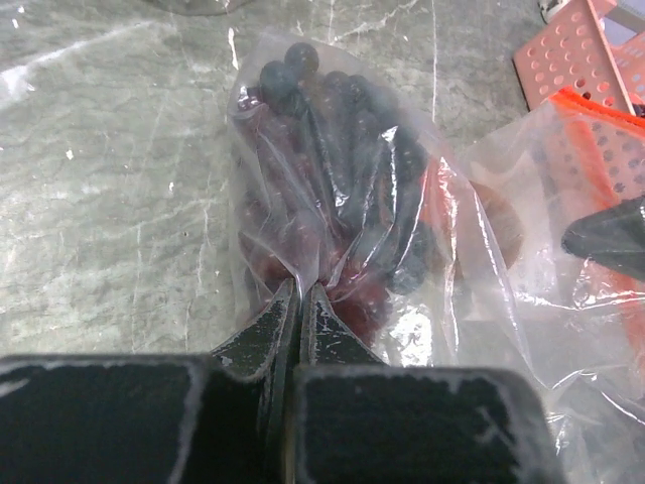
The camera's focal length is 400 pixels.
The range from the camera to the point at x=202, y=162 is 21.6 centimetres.
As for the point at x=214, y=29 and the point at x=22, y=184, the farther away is the point at x=214, y=29.
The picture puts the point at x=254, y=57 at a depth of 24.9 centimetres.
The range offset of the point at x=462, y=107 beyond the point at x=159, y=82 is 13.5 centimetres.
